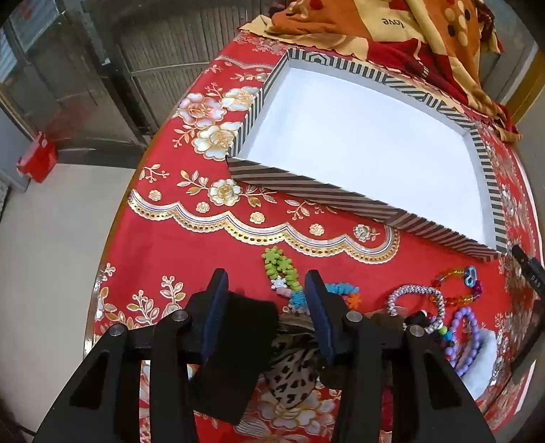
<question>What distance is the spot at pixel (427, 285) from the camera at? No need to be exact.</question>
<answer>16 cm.</answer>
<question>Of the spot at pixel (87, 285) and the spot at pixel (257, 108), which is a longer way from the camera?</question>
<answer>The spot at pixel (87, 285).</answer>
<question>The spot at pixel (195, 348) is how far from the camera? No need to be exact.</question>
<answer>6 cm.</answer>
